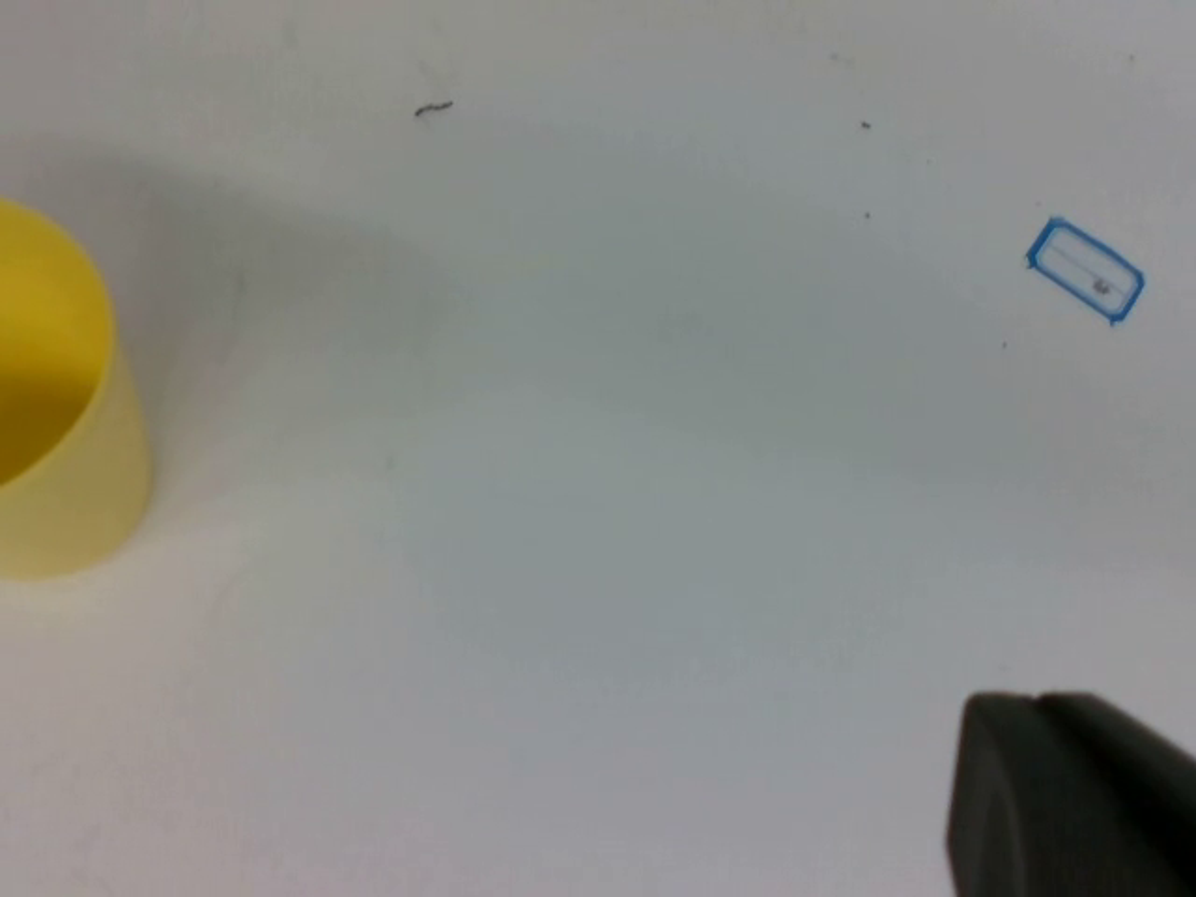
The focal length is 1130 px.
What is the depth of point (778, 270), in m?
0.382
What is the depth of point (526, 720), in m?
0.327
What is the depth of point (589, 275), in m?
0.378
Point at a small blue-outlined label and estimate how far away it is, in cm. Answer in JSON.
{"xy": [1084, 271], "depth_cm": 39.2}
